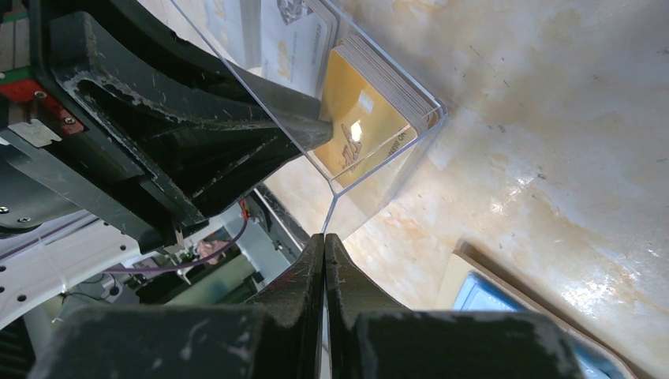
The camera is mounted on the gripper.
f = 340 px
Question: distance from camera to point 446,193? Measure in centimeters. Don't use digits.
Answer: seventeen centimetres

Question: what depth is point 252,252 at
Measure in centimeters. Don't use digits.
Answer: eighty-three centimetres

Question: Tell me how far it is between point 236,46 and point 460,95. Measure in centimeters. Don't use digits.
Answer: seventeen centimetres

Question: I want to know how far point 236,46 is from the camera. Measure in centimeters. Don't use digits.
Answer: twenty-three centimetres

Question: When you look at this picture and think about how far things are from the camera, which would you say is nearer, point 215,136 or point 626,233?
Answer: point 626,233

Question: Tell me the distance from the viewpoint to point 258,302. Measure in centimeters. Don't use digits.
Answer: seven centimetres

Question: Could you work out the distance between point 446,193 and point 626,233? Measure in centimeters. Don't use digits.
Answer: seven centimetres

